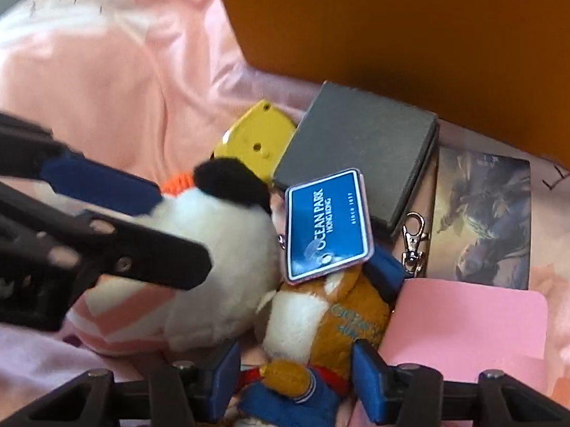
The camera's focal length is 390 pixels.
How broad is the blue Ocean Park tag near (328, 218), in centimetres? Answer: 3.8 cm
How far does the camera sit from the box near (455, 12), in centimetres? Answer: 14.8 cm
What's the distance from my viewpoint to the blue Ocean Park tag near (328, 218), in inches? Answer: 6.8 in
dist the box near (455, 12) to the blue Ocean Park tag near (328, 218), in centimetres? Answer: 12.0 cm
